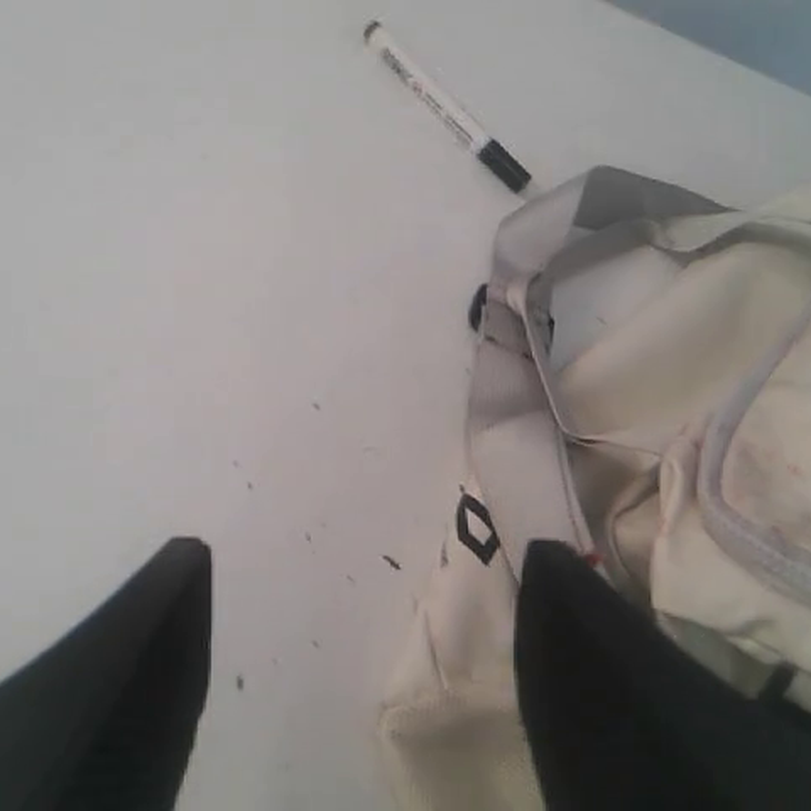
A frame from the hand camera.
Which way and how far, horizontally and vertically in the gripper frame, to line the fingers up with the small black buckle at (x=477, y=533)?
right by 4.4cm, down by 10.1cm
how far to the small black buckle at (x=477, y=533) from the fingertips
about 21.1cm
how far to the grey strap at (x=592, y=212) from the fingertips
about 40.8cm
